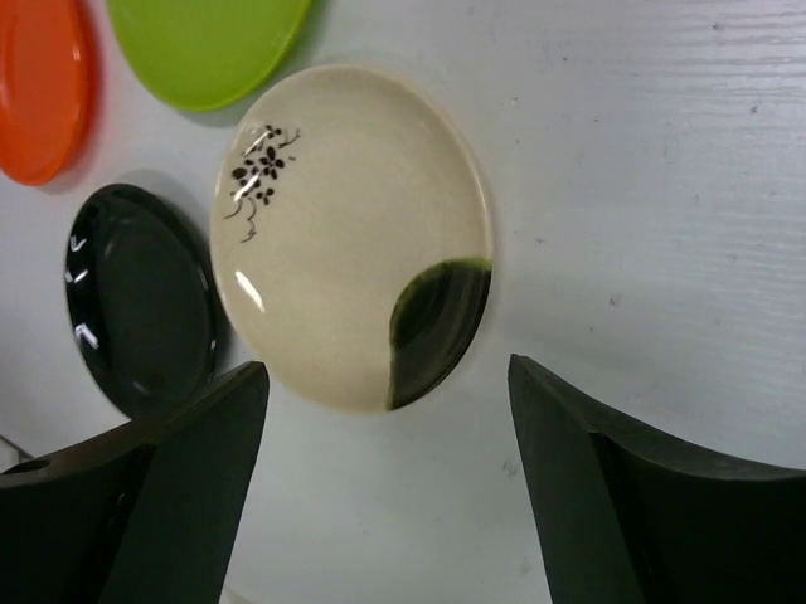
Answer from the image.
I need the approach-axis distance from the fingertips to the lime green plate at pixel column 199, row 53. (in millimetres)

About 181 millimeters along the axis.

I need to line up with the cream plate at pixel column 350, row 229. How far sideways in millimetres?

Something like 20 millimeters to the left.

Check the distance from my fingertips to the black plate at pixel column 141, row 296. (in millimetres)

Approximately 226 millimeters.

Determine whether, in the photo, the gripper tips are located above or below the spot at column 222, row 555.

In the photo, the gripper tips are above the spot at column 222, row 555.

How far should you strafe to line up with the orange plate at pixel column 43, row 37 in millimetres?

228 millimeters to the left to line up with the orange plate at pixel column 43, row 37.

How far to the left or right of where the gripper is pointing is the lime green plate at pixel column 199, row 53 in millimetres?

Close to 99 millimeters to the left.

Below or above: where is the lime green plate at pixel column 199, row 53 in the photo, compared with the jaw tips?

In the photo, the lime green plate at pixel column 199, row 53 is above the jaw tips.

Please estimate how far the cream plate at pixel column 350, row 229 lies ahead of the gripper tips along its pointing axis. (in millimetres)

That'd be 93 millimeters.

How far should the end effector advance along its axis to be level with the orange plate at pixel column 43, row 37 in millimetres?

The orange plate at pixel column 43, row 37: 259 millimeters.

